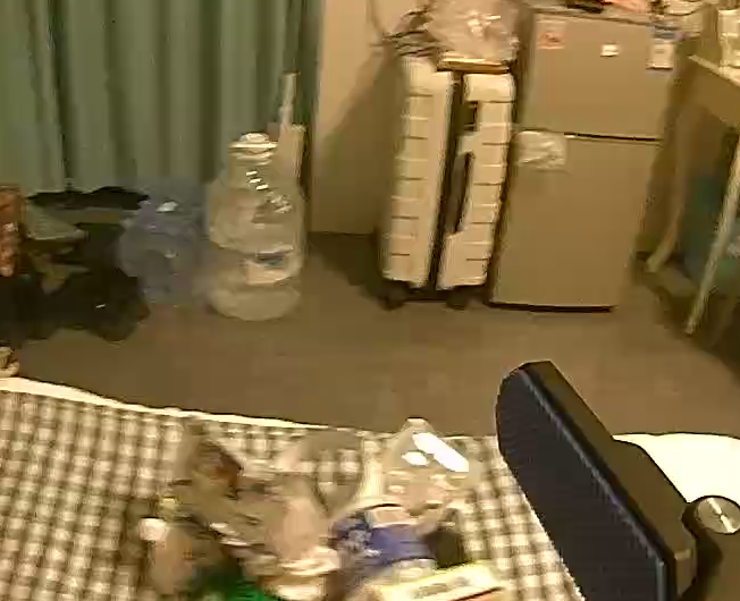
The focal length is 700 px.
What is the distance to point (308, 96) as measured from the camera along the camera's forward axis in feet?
6.211

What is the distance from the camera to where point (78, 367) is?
142.6 centimetres

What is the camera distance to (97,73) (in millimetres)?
1878

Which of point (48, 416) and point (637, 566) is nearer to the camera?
point (637, 566)

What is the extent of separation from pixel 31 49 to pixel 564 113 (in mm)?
1480

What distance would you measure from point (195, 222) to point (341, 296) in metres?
0.418

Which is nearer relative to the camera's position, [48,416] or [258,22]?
[48,416]

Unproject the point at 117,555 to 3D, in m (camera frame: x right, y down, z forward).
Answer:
(-0.168, 0.189, 0.458)

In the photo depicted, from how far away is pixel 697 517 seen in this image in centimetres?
8.1

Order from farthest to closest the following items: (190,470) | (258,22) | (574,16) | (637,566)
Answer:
(258,22)
(574,16)
(190,470)
(637,566)

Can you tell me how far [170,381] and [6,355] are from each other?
1.163 ft

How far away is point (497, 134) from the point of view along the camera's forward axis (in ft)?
5.121

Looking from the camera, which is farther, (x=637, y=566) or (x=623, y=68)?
(x=623, y=68)

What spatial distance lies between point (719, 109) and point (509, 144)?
0.612 metres

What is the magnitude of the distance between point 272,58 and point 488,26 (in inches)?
25.81

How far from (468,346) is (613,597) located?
5.325 ft

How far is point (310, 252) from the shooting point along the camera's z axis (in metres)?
1.973

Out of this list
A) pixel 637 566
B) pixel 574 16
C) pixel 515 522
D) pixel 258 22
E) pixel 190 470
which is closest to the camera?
pixel 637 566

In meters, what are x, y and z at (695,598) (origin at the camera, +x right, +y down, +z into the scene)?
(0.040, 0.036, 0.071)

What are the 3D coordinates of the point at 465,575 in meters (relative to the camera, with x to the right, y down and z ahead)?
(0.065, 0.169, 0.406)

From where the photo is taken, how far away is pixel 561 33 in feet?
4.781

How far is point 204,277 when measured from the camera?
163.8cm

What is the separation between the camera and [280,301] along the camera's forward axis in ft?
5.502
